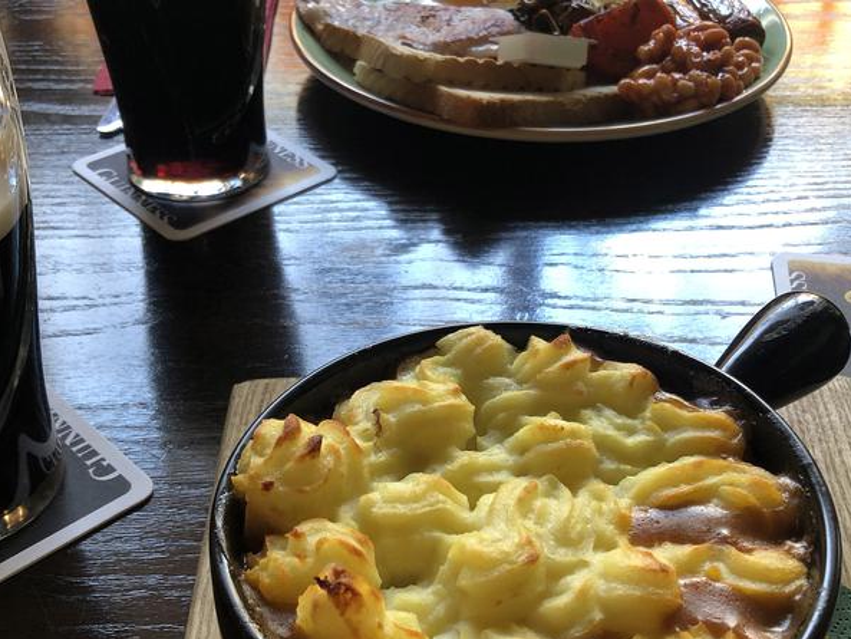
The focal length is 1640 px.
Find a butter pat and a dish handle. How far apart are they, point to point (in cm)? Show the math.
Butter pat: pixel (543, 49), depth ≈ 79.0 cm
Dish handle: pixel (790, 348), depth ≈ 55.4 cm
Offset in the image plane ≈ 16.7 cm
Depth offset = 79.0 - 55.4 = 23.6 cm
Straight-line distance = √(offset in the image plane² + depth offset²) = √(16.7² + 23.6²) = 28.9 cm
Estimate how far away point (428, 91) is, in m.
0.785
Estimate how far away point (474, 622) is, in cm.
48.4
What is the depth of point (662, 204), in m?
0.764
